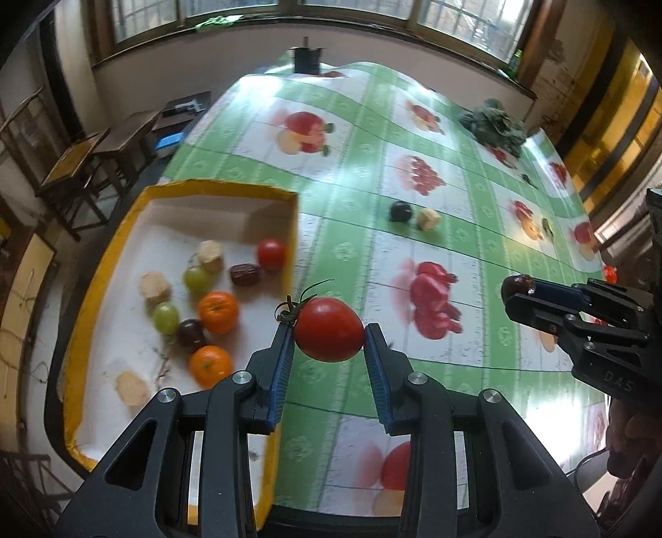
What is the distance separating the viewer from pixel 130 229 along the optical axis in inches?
8.49

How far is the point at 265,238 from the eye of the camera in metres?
0.26

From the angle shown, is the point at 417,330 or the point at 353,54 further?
the point at 353,54

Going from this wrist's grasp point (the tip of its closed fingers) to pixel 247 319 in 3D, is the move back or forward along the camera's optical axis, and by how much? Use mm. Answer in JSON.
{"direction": "forward", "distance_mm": 86}

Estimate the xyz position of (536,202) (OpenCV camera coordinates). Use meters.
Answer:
(0.432, -0.140, 0.383)

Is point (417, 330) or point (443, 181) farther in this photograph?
point (443, 181)

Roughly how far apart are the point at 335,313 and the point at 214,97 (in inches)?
62.47

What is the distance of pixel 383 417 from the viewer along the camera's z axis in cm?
7.3

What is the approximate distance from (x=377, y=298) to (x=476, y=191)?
0.27m

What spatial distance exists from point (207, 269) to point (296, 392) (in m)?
0.14

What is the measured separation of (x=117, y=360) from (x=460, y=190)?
0.49 m

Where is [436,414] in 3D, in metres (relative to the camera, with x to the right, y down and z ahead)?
(0.032, 0.042, 0.061)

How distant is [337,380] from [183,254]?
195mm

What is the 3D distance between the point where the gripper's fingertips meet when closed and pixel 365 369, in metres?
0.10

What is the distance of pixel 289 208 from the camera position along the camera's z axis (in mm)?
257

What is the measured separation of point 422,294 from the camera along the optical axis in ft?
0.83

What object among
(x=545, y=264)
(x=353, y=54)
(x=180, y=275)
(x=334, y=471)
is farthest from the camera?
(x=353, y=54)

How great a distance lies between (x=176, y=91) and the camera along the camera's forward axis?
1.03 meters

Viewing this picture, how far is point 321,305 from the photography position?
114mm

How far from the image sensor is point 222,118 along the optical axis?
1.005 ft

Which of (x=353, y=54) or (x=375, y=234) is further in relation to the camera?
(x=353, y=54)

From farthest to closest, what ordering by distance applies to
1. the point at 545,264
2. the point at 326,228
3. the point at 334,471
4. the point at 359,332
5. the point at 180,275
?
the point at 545,264 > the point at 326,228 > the point at 180,275 > the point at 334,471 > the point at 359,332

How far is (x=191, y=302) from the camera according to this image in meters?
0.21

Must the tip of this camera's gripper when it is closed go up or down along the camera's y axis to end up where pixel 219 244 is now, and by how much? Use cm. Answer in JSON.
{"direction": "up", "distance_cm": 5.9}

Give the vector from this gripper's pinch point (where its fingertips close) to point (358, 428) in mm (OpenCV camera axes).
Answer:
(26, 97, 53)

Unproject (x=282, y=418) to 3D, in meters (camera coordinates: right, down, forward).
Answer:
(-0.037, 0.121, 0.182)

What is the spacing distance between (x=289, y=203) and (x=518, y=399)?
1.104 ft
